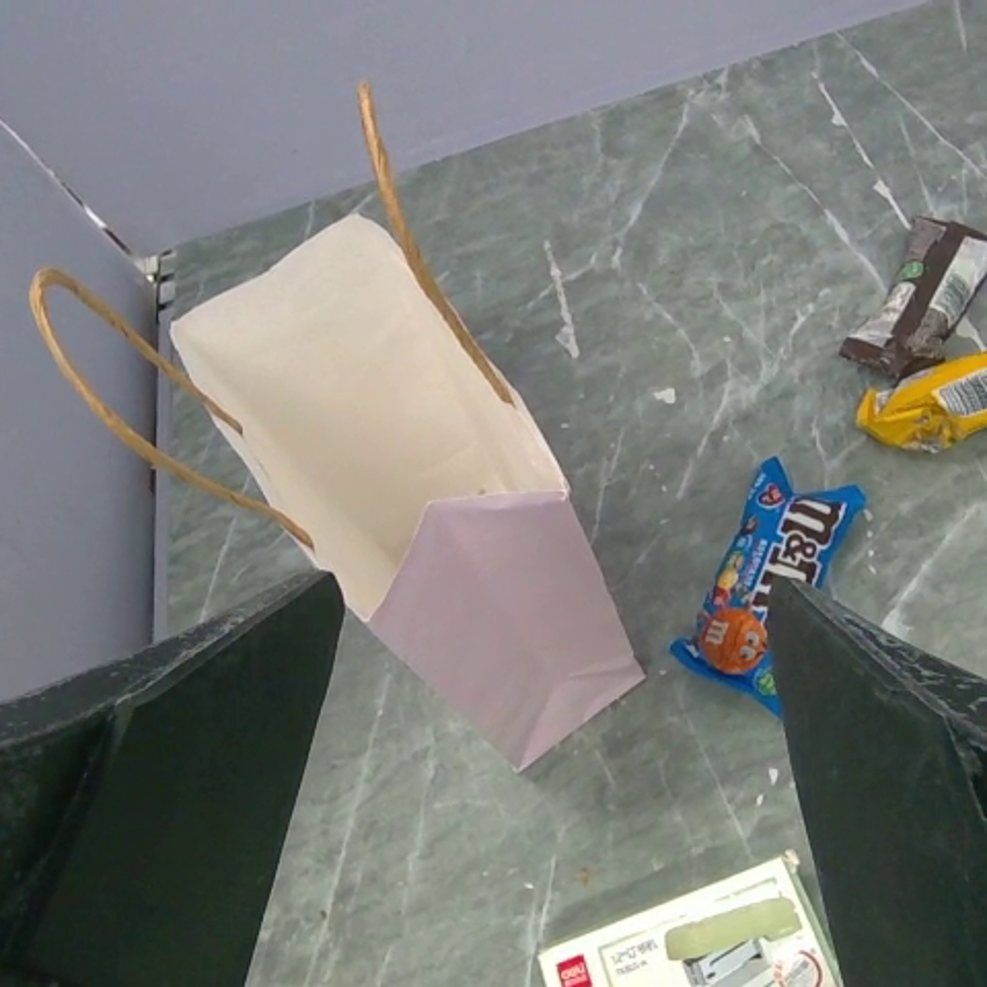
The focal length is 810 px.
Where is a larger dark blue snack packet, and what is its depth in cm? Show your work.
Position in the image: (792, 533)
Edge pixels: (725, 682), (800, 495)
Size in the image = sqrt((800 - 725)**2 + (682 - 495)**2) = 201 px
Physical size ~ 10.1 cm
Depth = focal length * physical size / size in the image = 810 * 10.1 / 201 = 40.7 cm
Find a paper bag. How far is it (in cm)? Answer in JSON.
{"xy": [389, 447], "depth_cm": 40.3}
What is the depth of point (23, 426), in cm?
45.4
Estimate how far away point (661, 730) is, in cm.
39.7
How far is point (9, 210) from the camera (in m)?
0.504
